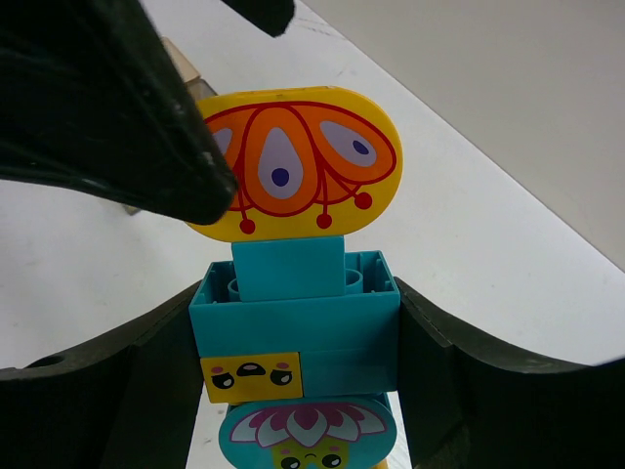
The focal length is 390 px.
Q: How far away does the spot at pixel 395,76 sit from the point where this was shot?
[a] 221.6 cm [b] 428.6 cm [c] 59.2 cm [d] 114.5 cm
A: [c] 59.2 cm
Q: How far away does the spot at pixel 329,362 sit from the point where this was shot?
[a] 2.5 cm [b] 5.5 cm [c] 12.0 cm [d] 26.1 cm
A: [c] 12.0 cm
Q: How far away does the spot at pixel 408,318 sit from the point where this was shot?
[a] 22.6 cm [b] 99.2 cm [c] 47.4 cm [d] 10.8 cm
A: [d] 10.8 cm
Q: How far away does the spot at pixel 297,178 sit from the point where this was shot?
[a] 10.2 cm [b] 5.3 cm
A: [a] 10.2 cm
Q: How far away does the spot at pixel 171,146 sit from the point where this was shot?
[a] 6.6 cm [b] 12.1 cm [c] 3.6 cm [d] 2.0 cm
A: [a] 6.6 cm
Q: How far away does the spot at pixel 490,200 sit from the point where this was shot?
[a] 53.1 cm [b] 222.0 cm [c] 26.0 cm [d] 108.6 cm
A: [a] 53.1 cm
